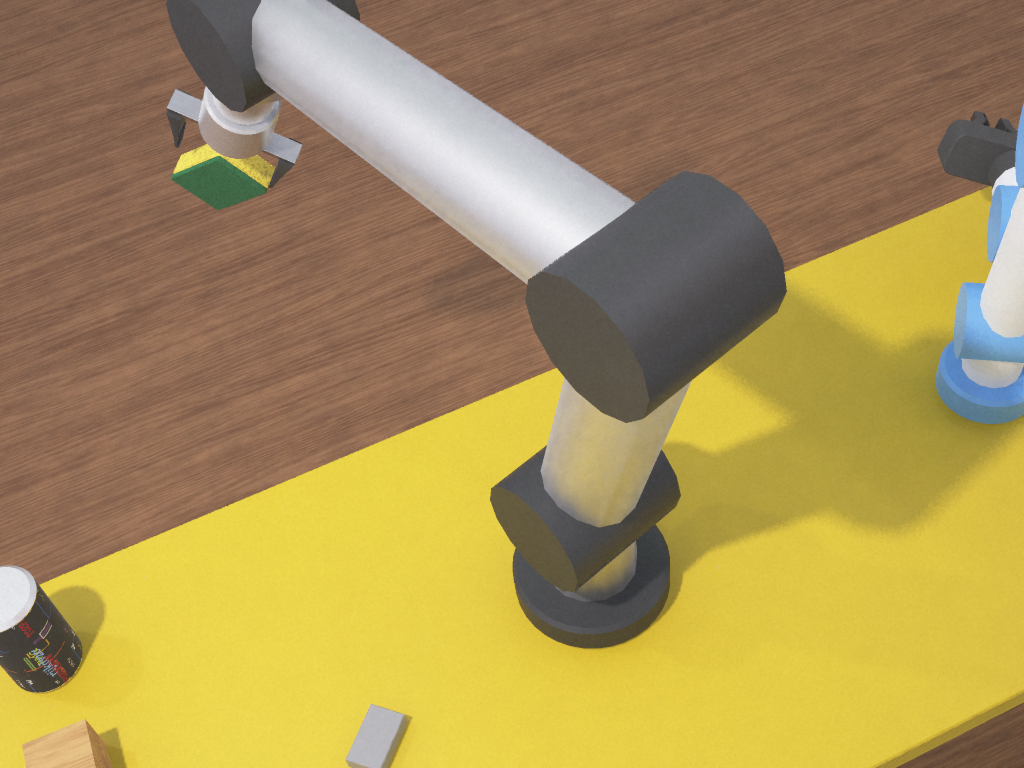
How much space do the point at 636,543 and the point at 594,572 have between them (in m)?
0.10

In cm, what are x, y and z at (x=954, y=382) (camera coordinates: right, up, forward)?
(42.6, 0.1, 127.6)

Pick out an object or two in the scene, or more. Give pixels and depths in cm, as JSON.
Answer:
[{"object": "sponge", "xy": [222, 177], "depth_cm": 135.1}]

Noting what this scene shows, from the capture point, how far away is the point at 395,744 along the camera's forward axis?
113.3 centimetres

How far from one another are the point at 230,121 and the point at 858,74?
179.1 centimetres

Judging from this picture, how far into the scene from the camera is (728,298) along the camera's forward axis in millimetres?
776

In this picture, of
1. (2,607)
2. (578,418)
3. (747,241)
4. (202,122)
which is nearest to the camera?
(747,241)

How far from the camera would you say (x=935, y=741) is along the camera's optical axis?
3.639 ft

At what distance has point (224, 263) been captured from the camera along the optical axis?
2.52 m

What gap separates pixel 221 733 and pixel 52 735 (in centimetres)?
14.0

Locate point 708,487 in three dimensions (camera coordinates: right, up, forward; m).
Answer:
(0.188, -0.099, 1.270)

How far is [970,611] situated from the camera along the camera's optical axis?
1.17 metres

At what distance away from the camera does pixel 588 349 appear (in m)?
0.79

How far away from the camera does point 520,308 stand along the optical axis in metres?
2.38

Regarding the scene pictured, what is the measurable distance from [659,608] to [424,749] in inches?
9.43

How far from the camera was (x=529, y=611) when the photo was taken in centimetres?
117.7

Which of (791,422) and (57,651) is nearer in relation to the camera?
(57,651)

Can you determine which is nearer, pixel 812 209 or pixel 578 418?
pixel 578 418
